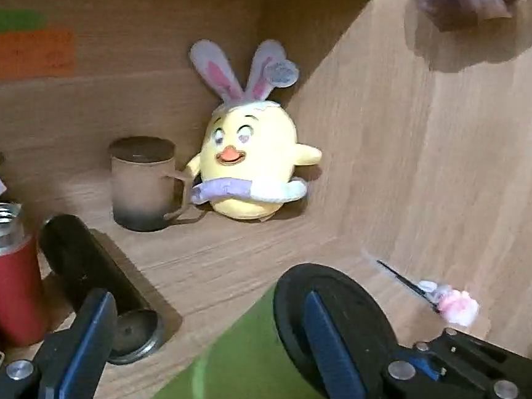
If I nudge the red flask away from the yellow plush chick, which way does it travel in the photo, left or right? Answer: Left.
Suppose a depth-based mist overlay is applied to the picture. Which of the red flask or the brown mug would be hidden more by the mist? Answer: The brown mug.
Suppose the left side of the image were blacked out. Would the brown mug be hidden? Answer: Yes.
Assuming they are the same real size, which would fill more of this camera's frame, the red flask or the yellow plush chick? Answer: The red flask.
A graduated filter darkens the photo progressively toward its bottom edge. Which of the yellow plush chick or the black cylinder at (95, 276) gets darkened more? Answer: The black cylinder.
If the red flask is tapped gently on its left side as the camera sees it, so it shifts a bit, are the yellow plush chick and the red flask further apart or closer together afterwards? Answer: Closer together.
